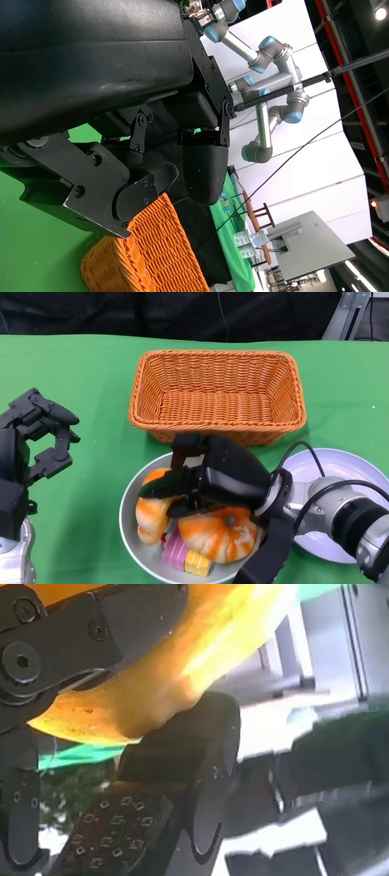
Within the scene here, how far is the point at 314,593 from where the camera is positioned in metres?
0.639

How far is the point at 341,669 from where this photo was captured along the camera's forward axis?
2319 millimetres

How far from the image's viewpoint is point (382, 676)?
2625 mm

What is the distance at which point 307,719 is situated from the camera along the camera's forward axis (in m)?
2.363

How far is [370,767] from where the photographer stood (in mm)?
223

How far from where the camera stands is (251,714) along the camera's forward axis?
2.164 metres

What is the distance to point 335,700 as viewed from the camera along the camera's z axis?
2275 mm
